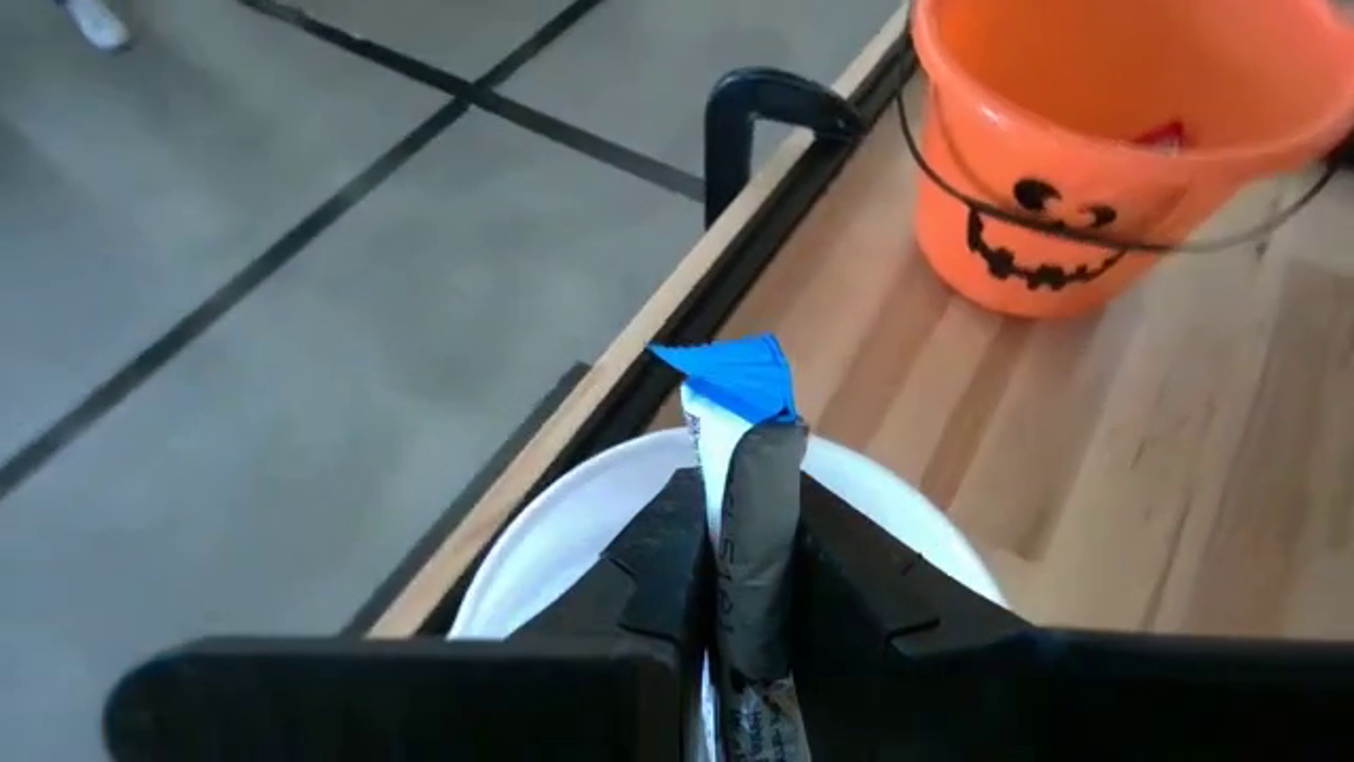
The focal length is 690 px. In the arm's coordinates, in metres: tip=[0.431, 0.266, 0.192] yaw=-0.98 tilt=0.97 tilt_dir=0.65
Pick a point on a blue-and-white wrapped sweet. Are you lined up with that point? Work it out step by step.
Blue-and-white wrapped sweet: at (745, 454)
Where the gripper would land if lowered straight down: (744, 506)
Error right in the picture ≈ -0.001 m
Error up in the picture ≈ -0.008 m, ignoring height (the point only appears above the landing spot because of the viewpoint)
Picture right, in the arm's axes = (cos(yaw), sin(yaw)) = (cos(-0.98), sin(-0.98)) = (0.557, -0.830)
Picture up, in the arm's axes = (-sin(yaw), cos(yaw)) = (0.830, 0.557)
Move = error right * picture right + error up * picture up = -0.001 * (0.557, -0.830) + (-0.008) * (0.830, 0.557) = (-0.007, -0.004) m
Target = tip + move = (0.431, 0.266) + (-0.007, -0.004) = (0.424, 0.262) m
Distance to move = sqrt((-0.007)^2 + (-0.004)^2) = 0.008 m
Lined up (within 0.02 m)? 0.008 < 0.02, so yes
